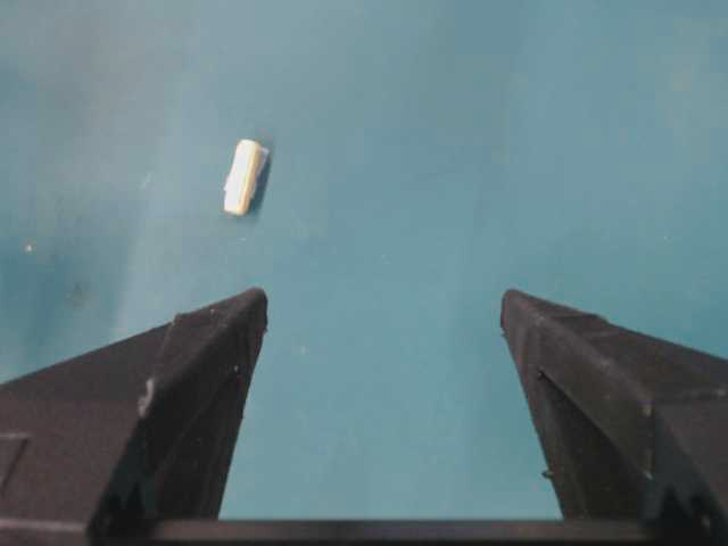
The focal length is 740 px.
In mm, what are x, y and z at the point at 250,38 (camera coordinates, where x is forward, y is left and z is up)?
(246, 36, 81)

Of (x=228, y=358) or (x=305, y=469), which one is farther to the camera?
(x=305, y=469)

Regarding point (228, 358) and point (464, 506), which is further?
point (464, 506)

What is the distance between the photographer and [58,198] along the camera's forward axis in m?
0.241

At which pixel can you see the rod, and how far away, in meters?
(245, 175), 0.236 meters

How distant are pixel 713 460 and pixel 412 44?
19.6 centimetres

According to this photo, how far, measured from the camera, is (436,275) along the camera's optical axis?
0.787 feet

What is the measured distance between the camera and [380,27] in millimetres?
247

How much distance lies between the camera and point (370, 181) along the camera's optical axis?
243 millimetres

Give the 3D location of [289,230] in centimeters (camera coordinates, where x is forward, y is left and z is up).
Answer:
(24.1, 2.3, 1.7)

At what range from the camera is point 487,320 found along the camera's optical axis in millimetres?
239

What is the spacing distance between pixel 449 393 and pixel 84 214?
0.432 feet

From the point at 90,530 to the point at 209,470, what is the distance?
4.6cm

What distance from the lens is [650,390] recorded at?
9.3cm

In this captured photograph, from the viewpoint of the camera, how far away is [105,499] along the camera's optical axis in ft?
0.263

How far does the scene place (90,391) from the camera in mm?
95

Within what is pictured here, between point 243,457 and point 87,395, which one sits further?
point 243,457

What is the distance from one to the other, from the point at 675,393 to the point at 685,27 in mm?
198
